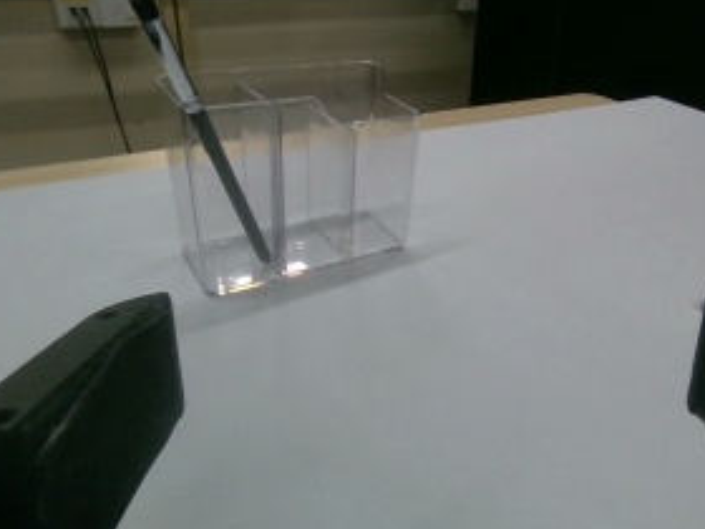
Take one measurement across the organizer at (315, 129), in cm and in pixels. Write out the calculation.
True size ≈ 11.5 cm
Edge pixels: (284, 68), (309, 271)
Size in the image = sqrt((309 - 284)^2 + (271 - 68)^2) = 205 px
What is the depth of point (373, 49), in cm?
172.0
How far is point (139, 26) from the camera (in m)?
1.30
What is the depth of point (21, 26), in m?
1.18
